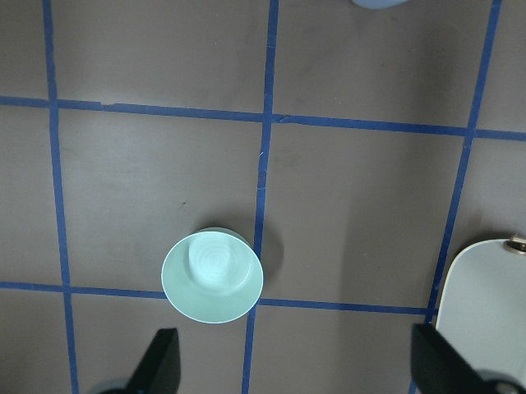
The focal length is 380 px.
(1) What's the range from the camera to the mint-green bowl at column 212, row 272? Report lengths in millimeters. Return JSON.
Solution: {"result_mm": 487}
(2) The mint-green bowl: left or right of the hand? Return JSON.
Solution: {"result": "left"}
